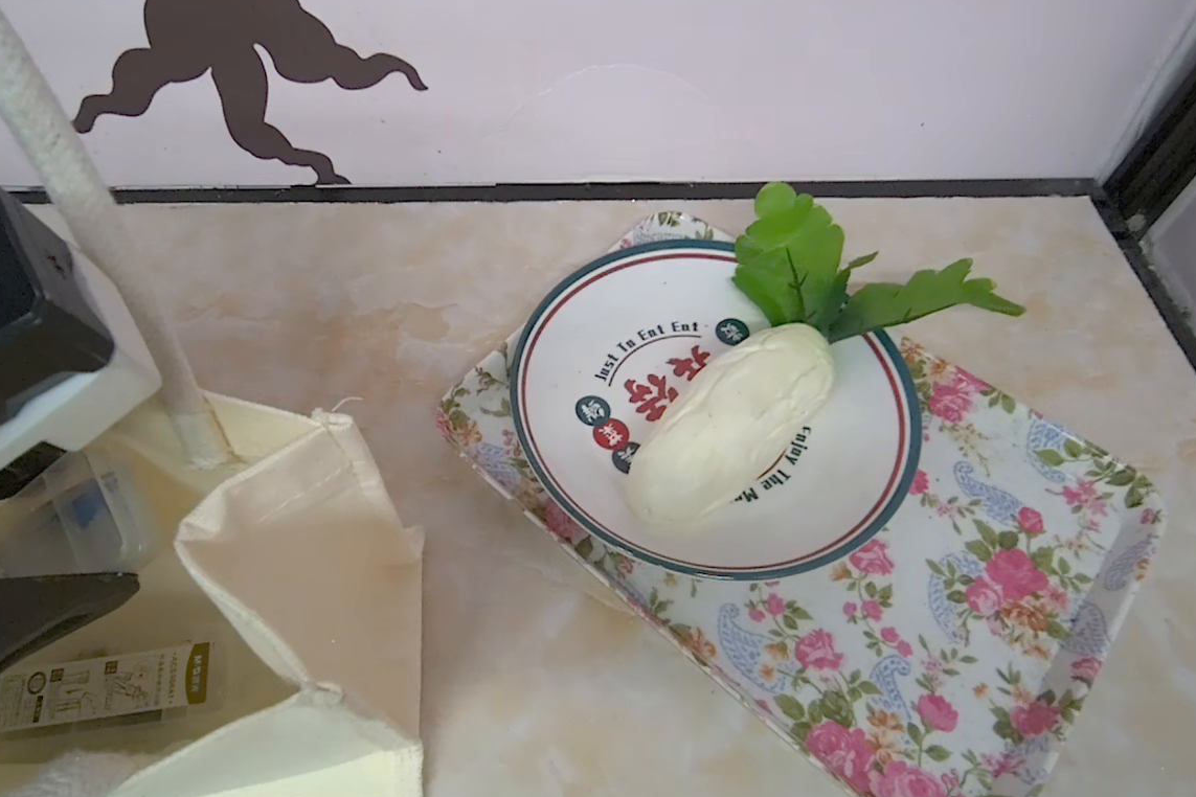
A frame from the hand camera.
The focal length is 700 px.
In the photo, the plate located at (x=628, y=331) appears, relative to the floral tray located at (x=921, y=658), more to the left.
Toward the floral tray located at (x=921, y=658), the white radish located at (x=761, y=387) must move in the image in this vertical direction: down.
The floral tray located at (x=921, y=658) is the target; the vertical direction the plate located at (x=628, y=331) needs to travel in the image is down.
